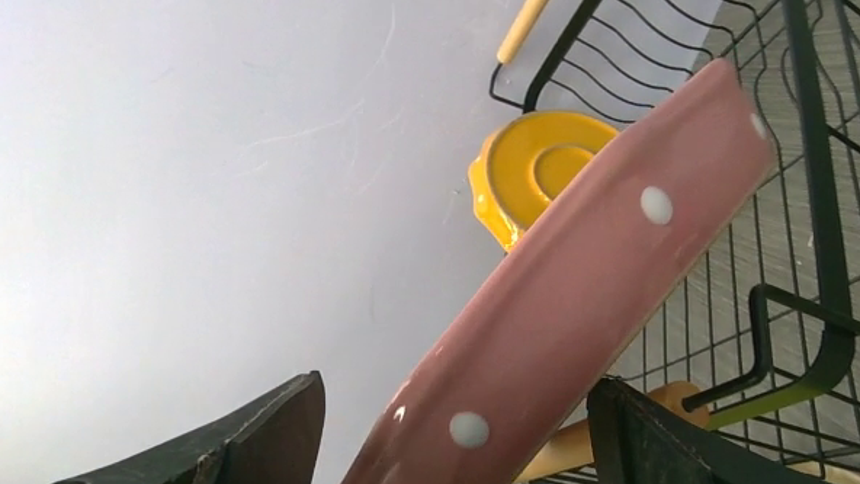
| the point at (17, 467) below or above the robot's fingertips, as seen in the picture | Below. |
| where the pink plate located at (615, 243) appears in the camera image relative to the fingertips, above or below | Above. |
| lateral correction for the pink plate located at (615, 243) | Right. |
